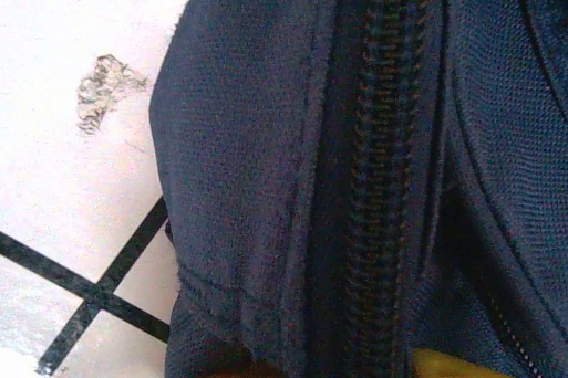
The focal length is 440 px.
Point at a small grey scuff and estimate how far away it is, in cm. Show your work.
Pixel: (102, 88)
Opposite edges: (76, 111), (129, 68)
Size in pixels = √((129 - 76)² + (111 - 68)²) = 68 px
True size ≈ 1.4 cm
Distance from the camera = focal length · true size / size in pixels = 440 · 1.4 / 68 = 9.1 cm
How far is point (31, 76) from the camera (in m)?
0.086
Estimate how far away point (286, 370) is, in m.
0.070
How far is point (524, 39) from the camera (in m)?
0.116
